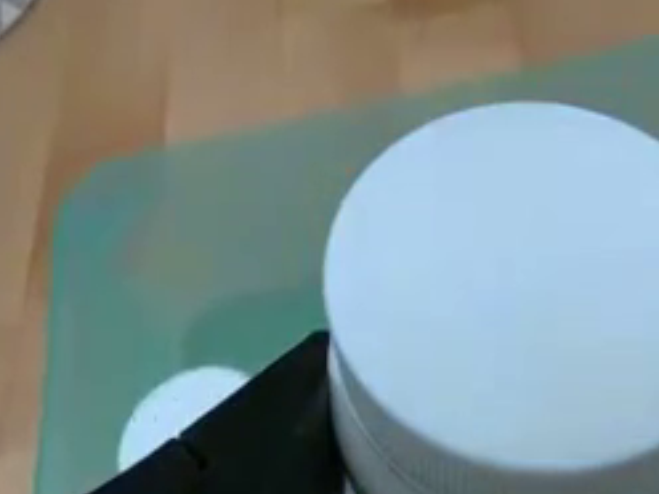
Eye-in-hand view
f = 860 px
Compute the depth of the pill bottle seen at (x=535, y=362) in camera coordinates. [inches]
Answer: 2.9 inches
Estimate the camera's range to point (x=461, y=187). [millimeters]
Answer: 82 millimeters
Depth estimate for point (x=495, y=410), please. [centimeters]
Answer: 7.0 centimeters
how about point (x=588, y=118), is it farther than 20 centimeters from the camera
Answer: no
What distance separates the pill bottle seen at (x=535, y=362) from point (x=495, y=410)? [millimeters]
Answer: 6 millimeters
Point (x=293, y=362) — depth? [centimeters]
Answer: 9.5 centimeters
